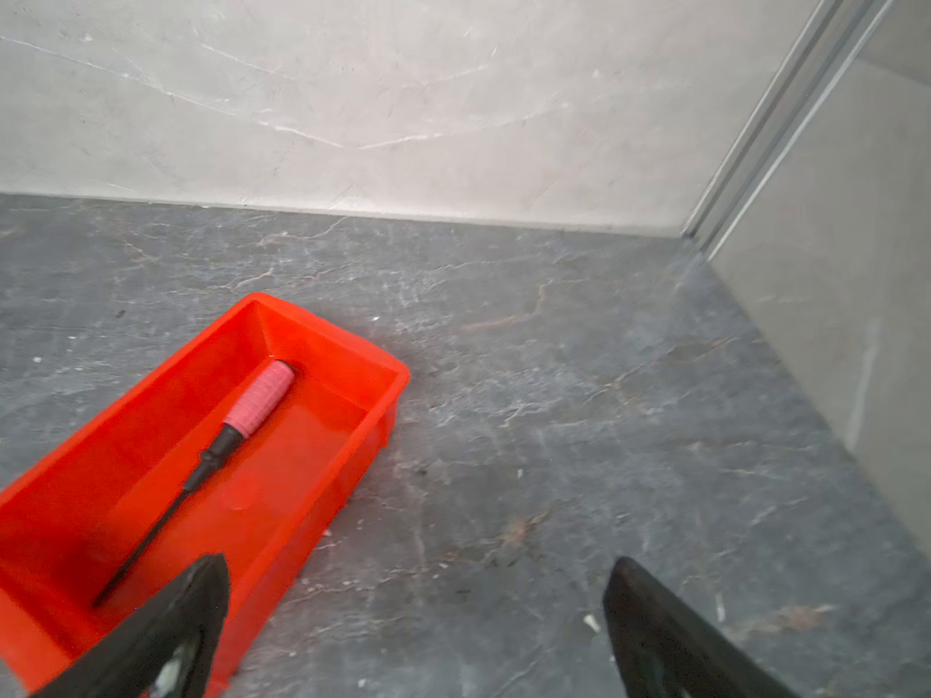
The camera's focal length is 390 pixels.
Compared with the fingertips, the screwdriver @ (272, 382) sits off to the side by ten centimetres left.
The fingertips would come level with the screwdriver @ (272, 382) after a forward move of eighteen centimetres.
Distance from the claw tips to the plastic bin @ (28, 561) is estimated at twenty-three centimetres.
